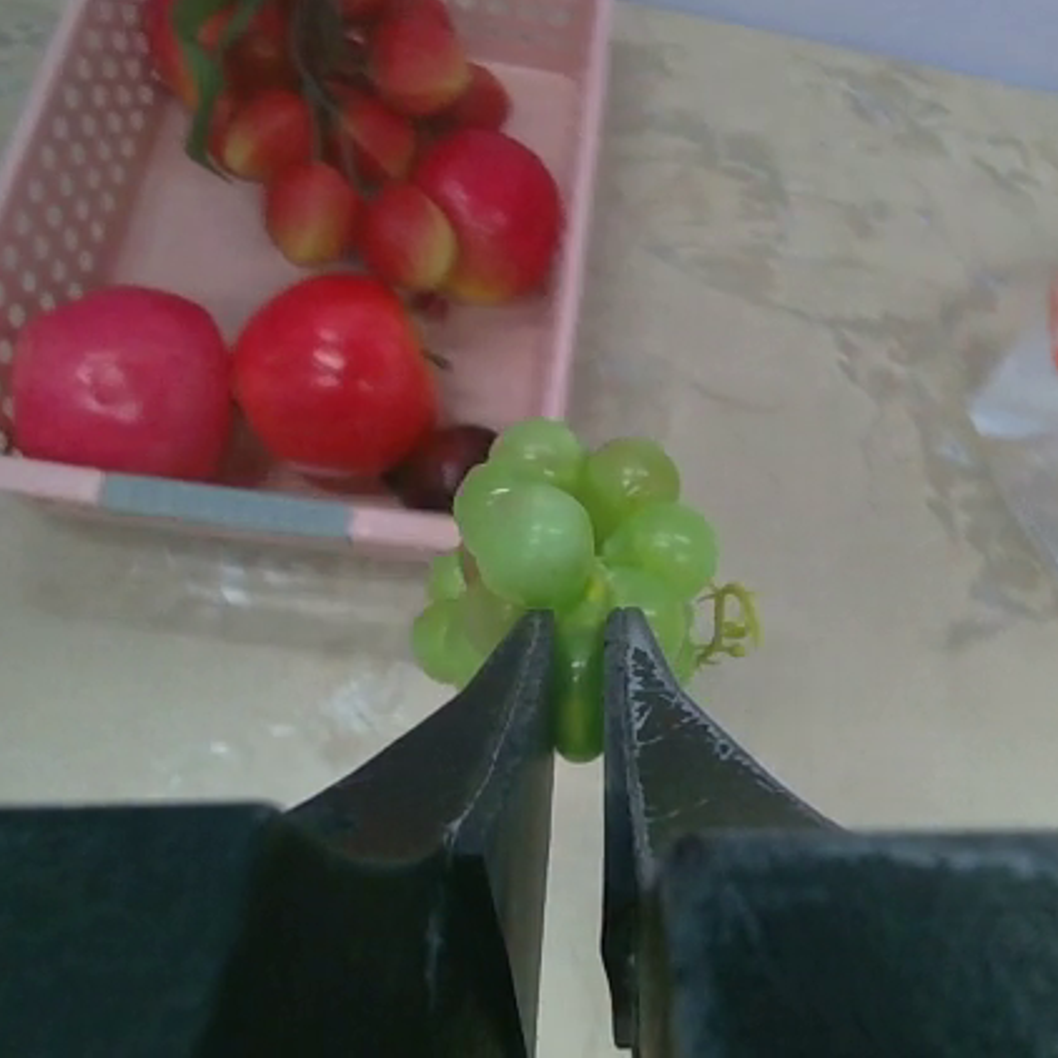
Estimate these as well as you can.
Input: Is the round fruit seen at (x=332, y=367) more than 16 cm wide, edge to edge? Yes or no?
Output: no
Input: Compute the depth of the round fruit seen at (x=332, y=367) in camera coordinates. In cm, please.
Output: approximately 35.0 cm
